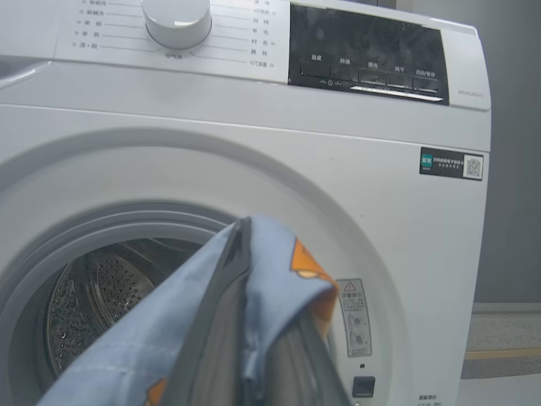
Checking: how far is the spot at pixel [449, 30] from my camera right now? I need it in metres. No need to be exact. Roughly 0.27 m.
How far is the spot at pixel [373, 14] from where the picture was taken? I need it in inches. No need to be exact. Looks like 10 in.
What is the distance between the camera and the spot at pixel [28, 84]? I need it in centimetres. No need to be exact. It's 20 cm away.
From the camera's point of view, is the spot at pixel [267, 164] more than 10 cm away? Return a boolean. True
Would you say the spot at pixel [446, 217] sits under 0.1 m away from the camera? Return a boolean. False
